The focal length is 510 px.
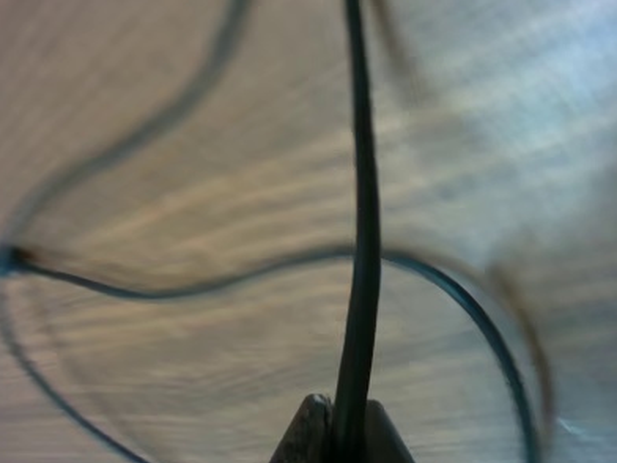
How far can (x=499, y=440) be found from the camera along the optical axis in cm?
15.1

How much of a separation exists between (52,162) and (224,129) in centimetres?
10.8

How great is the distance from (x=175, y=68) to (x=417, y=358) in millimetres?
134

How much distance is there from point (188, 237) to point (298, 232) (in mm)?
54

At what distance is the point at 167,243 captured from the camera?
8.46 inches

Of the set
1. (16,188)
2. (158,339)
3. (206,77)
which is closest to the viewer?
(206,77)

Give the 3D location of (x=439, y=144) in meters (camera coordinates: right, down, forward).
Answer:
(0.037, -0.025, 0.142)

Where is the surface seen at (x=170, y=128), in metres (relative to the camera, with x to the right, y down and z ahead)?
(-0.052, -0.039, 0.199)

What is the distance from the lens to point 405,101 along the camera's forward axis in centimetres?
14.5

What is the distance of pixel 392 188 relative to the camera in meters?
0.153

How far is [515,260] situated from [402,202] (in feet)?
0.121

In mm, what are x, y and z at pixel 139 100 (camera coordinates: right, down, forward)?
(-65, -51, 205)

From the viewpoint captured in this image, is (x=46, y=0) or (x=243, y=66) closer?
(x=243, y=66)

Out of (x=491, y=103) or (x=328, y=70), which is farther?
(x=328, y=70)

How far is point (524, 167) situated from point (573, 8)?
39 mm

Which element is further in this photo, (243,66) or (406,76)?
(243,66)

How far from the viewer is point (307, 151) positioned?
167 millimetres

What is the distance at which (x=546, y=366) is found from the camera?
13.8cm

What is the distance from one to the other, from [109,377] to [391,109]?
0.198 meters

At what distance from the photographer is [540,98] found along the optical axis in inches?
4.90

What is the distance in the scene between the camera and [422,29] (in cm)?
13.8

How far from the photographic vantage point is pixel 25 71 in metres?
0.242

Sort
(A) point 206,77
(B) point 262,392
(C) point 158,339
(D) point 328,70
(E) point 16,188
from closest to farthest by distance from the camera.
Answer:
1. (D) point 328,70
2. (A) point 206,77
3. (B) point 262,392
4. (C) point 158,339
5. (E) point 16,188
